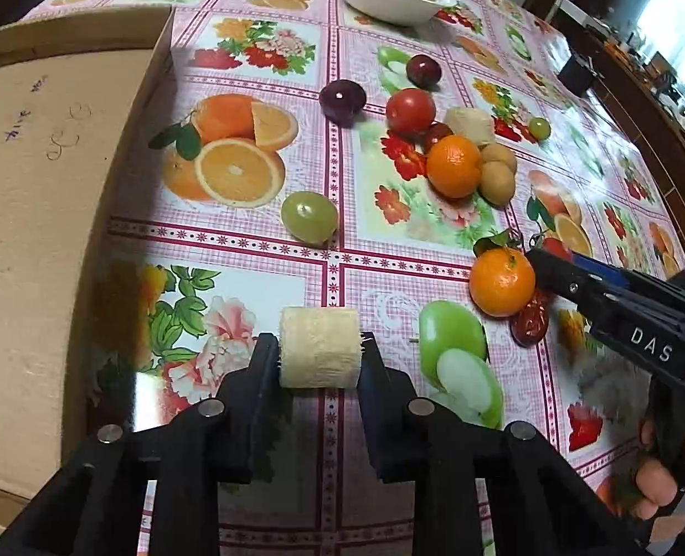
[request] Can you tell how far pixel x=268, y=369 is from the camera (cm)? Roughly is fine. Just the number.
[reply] 10
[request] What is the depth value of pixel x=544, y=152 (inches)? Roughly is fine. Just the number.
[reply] 10
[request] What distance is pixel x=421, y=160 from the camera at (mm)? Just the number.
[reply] 203
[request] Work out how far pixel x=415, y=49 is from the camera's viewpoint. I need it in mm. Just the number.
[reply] 274
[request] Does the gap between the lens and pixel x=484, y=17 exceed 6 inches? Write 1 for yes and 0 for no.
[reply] 1
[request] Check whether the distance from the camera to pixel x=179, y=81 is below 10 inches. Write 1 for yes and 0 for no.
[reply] 1
